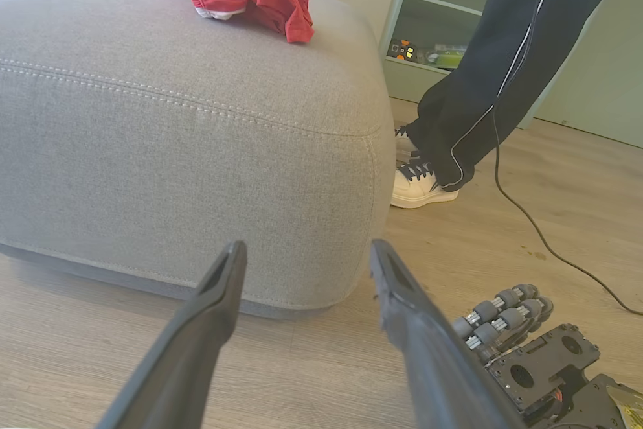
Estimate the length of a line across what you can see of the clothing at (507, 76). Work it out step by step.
Real span ≈ 17.5 cm
Endpoints: (466, 50), (538, 96)
Apparent span = √((538 - 466)² + (96 - 50)²) = 85 px
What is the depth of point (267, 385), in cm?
42.7
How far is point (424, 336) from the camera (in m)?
0.070
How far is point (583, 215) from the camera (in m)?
1.011
